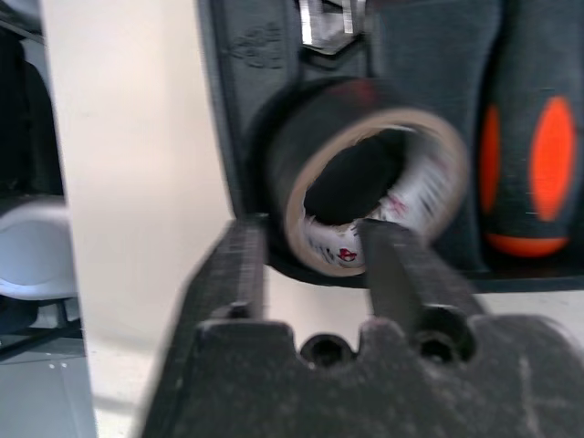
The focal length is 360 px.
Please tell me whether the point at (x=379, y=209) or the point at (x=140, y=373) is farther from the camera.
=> the point at (x=140, y=373)
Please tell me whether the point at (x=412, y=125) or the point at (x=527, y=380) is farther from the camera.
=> the point at (x=412, y=125)
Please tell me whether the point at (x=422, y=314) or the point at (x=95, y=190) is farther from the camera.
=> the point at (x=95, y=190)
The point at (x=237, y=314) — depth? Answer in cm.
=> 6.4 cm or so.
